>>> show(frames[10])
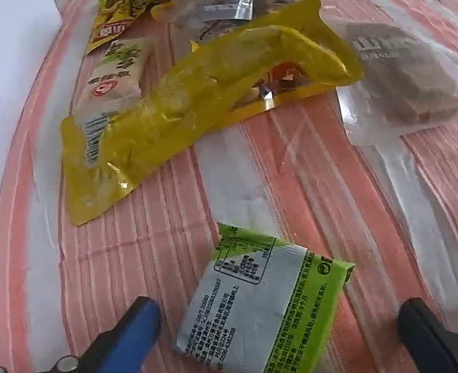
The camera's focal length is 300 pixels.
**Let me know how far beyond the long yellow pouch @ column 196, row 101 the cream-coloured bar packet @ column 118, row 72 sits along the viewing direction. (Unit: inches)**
1.5 inches

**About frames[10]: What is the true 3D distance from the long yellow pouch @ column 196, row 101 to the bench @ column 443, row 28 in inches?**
10.0 inches

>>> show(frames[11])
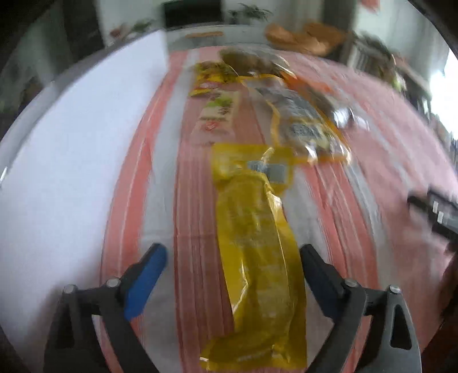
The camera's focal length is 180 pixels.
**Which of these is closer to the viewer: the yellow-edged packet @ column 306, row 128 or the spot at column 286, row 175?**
the spot at column 286, row 175

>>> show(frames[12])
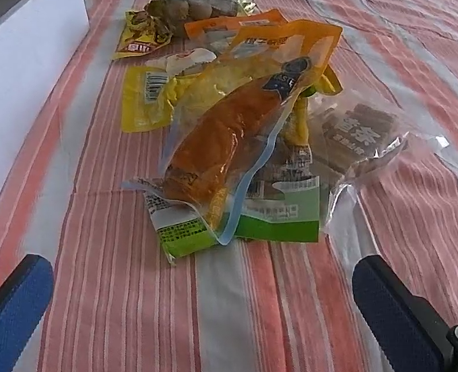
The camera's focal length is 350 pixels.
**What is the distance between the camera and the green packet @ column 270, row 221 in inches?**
7.8 inches

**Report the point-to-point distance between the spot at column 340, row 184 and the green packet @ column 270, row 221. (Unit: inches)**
2.0 inches

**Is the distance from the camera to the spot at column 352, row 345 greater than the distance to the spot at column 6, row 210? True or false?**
false

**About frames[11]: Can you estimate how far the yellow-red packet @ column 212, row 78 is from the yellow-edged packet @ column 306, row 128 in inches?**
6.5 inches

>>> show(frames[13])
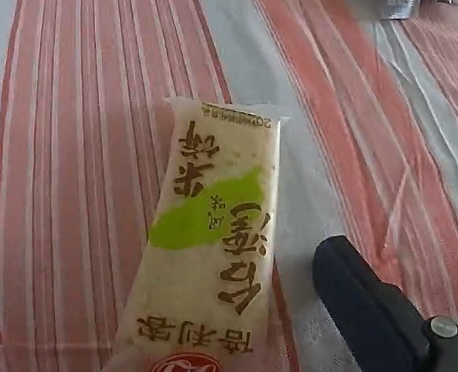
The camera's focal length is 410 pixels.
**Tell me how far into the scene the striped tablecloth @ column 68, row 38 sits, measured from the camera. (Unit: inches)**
5.9 inches

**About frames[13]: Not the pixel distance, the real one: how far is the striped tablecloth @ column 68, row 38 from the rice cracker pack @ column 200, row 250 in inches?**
4.2 inches

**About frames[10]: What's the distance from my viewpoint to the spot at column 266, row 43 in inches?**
5.0 inches

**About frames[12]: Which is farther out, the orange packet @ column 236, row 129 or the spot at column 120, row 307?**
the orange packet @ column 236, row 129

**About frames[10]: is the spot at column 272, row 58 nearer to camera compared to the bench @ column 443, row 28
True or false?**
true

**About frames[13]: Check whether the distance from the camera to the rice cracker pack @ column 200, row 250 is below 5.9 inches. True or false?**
true

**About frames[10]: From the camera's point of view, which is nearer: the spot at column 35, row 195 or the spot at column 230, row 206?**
the spot at column 230, row 206

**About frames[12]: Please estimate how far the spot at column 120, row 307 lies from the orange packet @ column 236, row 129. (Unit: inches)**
4.9 inches

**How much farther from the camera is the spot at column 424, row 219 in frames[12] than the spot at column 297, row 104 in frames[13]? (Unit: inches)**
2.1 inches

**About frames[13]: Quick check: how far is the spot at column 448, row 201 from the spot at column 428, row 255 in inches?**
1.1 inches

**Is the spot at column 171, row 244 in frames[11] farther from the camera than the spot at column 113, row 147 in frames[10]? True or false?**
false

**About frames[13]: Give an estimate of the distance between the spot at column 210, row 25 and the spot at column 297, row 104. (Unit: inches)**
2.1 inches

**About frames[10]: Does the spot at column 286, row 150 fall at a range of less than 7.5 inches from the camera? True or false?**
true

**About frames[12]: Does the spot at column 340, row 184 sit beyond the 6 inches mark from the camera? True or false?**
true

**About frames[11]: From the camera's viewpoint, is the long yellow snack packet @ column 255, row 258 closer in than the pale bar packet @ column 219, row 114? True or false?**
true

